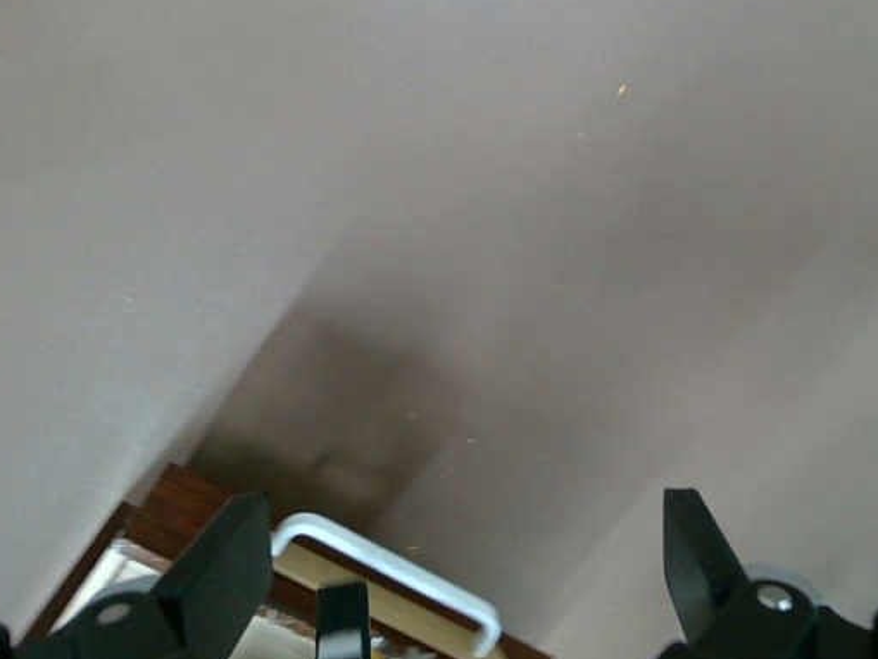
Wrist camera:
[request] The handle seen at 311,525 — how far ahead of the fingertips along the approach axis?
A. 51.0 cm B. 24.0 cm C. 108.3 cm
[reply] B.
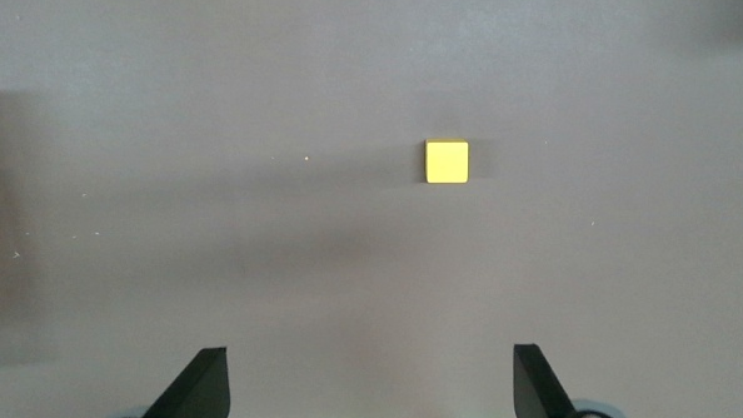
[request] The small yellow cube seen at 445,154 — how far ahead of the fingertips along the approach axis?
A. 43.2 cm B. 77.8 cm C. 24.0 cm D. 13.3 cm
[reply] A.
